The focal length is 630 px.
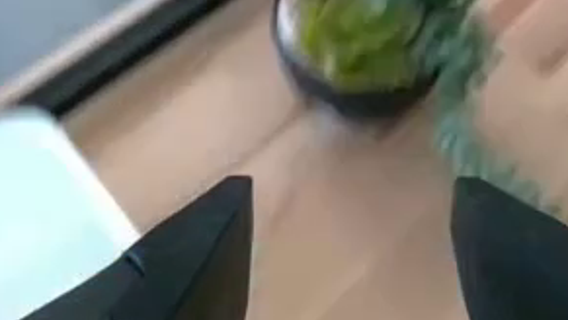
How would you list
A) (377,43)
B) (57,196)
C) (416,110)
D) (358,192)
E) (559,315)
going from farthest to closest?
(416,110)
(358,192)
(57,196)
(377,43)
(559,315)

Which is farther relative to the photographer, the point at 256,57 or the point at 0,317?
the point at 256,57

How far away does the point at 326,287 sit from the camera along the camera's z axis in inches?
12.80

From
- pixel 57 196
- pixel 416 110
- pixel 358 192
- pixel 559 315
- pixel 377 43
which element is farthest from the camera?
pixel 416 110

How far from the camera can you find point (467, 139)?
34.1 centimetres

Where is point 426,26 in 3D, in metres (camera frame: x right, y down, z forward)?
(0.072, -0.068, 0.315)

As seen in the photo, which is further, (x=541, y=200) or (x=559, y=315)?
(x=541, y=200)

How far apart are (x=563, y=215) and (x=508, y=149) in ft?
0.154

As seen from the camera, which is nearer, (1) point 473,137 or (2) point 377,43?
(2) point 377,43

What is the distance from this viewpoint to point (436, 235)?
0.338m

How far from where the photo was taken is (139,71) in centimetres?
39.0

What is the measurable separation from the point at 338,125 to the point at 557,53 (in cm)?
15.2

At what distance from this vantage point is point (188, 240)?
0.265 ft

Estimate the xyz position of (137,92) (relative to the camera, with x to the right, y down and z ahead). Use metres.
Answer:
(-0.088, -0.041, 0.382)

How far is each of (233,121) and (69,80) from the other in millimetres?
98

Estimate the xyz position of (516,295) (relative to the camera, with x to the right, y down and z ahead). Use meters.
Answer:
(0.030, 0.018, 0.083)

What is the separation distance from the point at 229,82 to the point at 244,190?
0.291 meters

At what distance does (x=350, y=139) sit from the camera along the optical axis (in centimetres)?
36.6

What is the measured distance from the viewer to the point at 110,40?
14.99 inches

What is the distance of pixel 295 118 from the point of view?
37.3 cm

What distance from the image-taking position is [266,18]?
40.8cm

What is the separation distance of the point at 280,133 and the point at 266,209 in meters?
0.048

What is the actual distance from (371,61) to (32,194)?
0.180 meters
